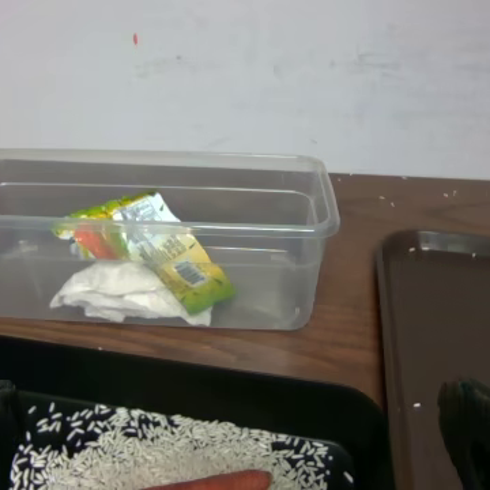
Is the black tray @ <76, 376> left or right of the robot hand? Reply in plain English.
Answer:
From the hand's current position, the black tray @ <76, 376> is to the left.
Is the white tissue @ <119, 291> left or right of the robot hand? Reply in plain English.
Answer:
From the hand's current position, the white tissue @ <119, 291> is to the left.
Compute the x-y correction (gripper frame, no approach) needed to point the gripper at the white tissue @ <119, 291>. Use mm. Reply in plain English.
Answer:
To center the white tissue @ <119, 291> on the tool axis, the gripper moves 85 mm left and 105 mm down.
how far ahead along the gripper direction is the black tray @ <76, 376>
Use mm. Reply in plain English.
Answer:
The fingertips would draw even with the black tray @ <76, 376> after a forward move of 145 mm.
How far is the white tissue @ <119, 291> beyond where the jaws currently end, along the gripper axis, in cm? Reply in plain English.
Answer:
The gripper's remaining advance to be level with the white tissue @ <119, 291> is 21.2 cm.
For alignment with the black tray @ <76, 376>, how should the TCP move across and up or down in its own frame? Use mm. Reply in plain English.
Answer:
The alignment correction needed for the black tray @ <76, 376> in the gripper's own frame is 99 mm left and 127 mm down.
